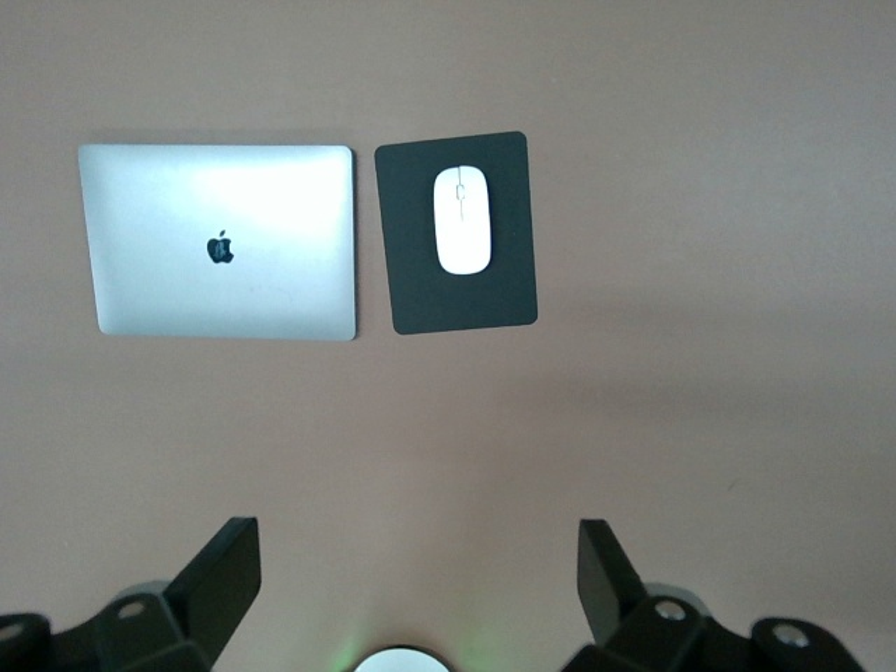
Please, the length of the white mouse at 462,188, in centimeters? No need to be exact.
11cm.

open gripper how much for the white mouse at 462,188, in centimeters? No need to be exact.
6cm.

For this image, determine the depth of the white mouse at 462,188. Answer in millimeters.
579mm.

